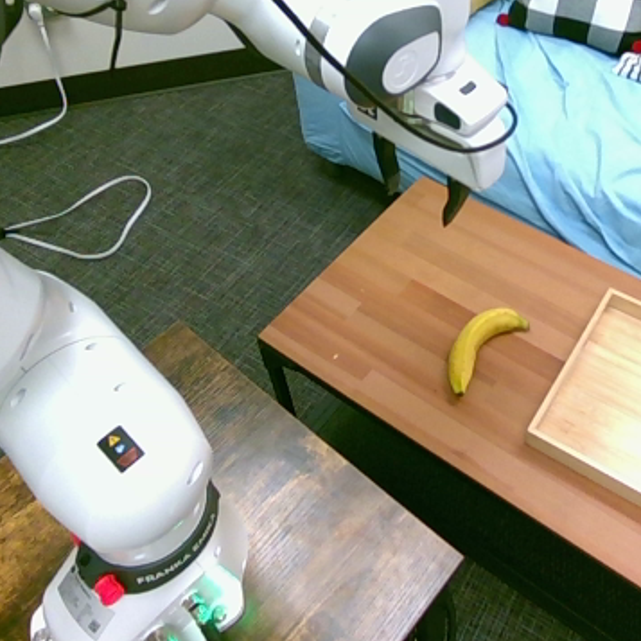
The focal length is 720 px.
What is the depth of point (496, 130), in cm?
73.6
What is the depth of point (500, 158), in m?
0.759
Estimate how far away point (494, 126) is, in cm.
73.5
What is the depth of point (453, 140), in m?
0.762
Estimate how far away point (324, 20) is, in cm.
61.4
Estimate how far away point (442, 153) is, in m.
0.784
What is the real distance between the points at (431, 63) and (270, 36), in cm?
14.7
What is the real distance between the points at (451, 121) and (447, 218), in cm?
17.1
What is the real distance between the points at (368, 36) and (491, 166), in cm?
21.7
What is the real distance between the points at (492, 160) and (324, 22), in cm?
23.3
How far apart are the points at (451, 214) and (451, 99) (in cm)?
18.2
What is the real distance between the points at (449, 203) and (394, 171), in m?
0.087
